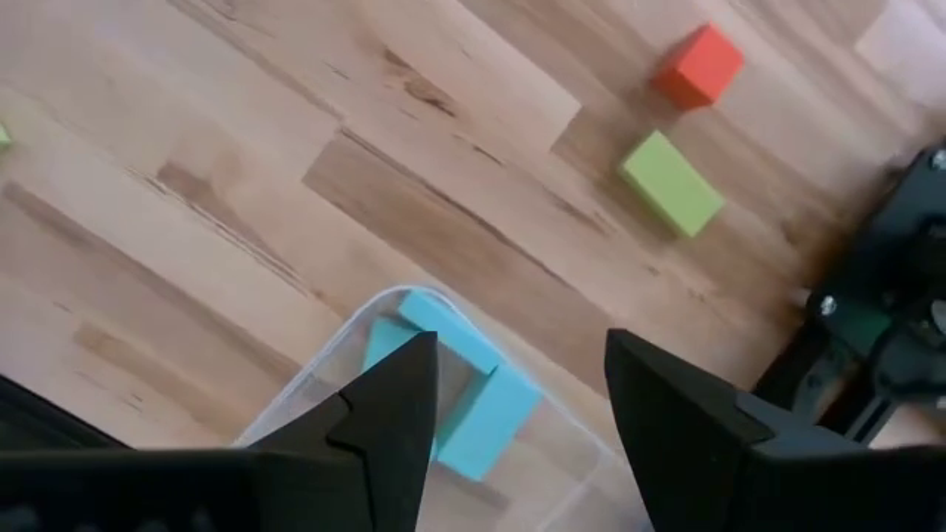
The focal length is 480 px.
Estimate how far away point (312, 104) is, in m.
0.262
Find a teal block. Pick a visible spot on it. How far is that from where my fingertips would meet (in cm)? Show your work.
Where the fingertips would meet: at (529, 349), depth ≈ 10.9 cm
Teal block: at (422, 309), depth ≈ 26.1 cm
Ahead = object depth - fingertip depth = 26.1 - 10.9 = 15.2 cm
Right of the fingertips ≈ -4.4 cm
Down from the fingertips ≈ 0.4 cm
Total distance = sqrt(ahead^2 + right^2 + down^2) = sqrt(15.2^2 + (-4.4)^2 + 0.4^2) = 15.8 cm
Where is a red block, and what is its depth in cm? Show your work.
Position in the image: (695, 76)
Opposite edges: (677, 50), (723, 90)
Size in pixels = sqrt((723 - 677)^2 + (90 - 50)^2) = 61 px
Physical size ≈ 3.3 cm
Depth = focal length * physical size / size in pixels = 480 * 3.3 / 61 = 26.0 cm
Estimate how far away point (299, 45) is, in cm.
25.7
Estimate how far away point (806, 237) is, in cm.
30.5
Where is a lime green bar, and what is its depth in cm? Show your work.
Position in the image: (658, 170)
Opposite edges: (637, 149), (706, 222)
Size in pixels = sqrt((706 - 637)^2 + (222 - 149)^2) = 100 px
Physical size ≈ 6.0 cm
Depth = focal length * physical size / size in pixels = 480 * 6.0 / 100 = 28.8 cm
